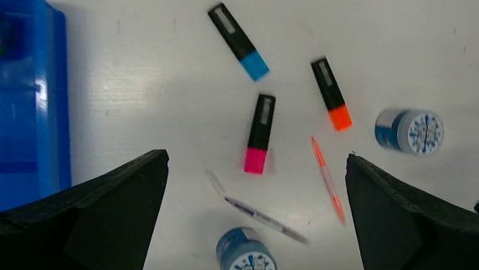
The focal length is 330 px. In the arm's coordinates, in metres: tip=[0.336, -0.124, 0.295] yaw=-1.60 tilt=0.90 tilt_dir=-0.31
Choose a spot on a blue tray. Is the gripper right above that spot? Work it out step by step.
Blue tray: pixel (28, 132)
Going straight down, the gripper lands at: (192, 128)
Error right in the image ≈ -0.177 m
Error up in the image ≈ -0.003 m
Image right, in the arm's axes = (cos(yaw), sin(yaw)) = (cos(-1.60), sin(-1.60)) = (-0.029, -1.000)
Image up, in the arm's axes = (-sin(yaw), cos(yaw)) = (1.000, -0.029)
Move = error right · image right + error up · image up = -0.177 · (-0.029, -1.000) + (-0.003) · (1.000, -0.029) = (0.002, 0.177) m
Goal = tip + move = (0.336, -0.124) + (0.002, 0.177) = (0.338, 0.053) m
Length of the move = √(0.002² + 0.177²) = 0.177 m
Lined up (within 0.02 m)? 0.177 ≥ 0.02, so no
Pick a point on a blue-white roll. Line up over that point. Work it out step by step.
Blue-white roll: pixel (248, 267)
Going straight down, the gripper lands at: (192, 128)
Error right in the image ≈ 0.057 m
Error up in the image ≈ -0.158 m
Image right, in the arm's axes = (cos(yaw), sin(yaw)) = (cos(-1.60), sin(-1.60)) = (-0.029, -1.000)
Image up, in the arm's axes = (-sin(yaw), cos(yaw)) = (1.000, -0.029)
Move = error right · image right + error up · image up = 0.057 · (-0.029, -1.000) + (-0.158) · (1.000, -0.029) = (-0.160, -0.052) m
Goal = tip + move = (0.336, -0.124) + (-0.160, -0.052) = (0.176, -0.176) m
Length of the move = √((-0.160)² + (-0.052)²) = 0.168 m
Lined up before the move (within 0.02 m)? 0.168 ≥ 0.02, so no
